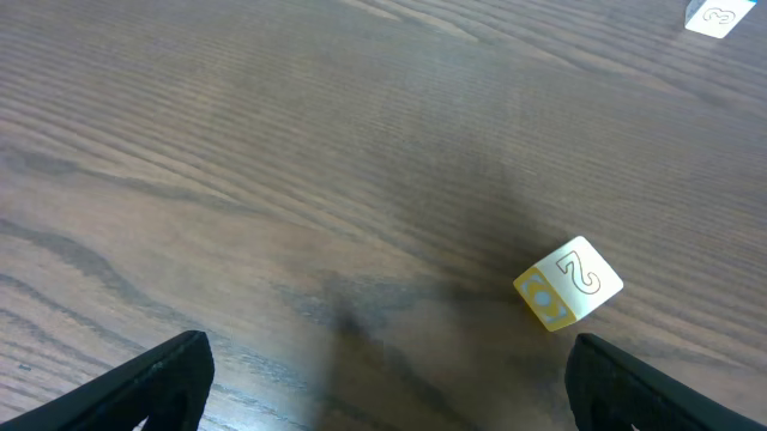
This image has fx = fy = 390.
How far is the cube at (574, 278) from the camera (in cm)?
18.1
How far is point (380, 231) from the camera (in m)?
0.212
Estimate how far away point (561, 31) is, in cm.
29.4
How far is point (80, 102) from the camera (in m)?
0.241
